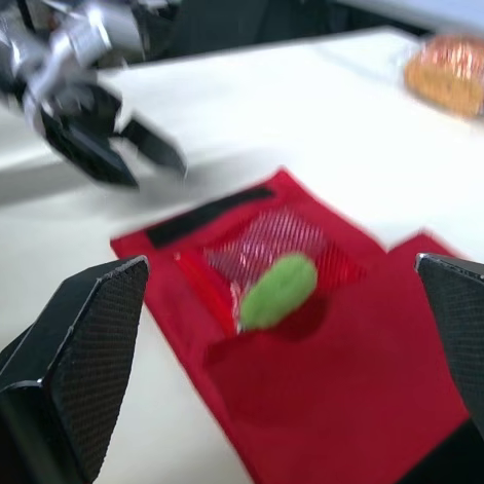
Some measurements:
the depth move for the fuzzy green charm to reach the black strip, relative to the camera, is farther
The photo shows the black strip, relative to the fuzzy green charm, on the left.
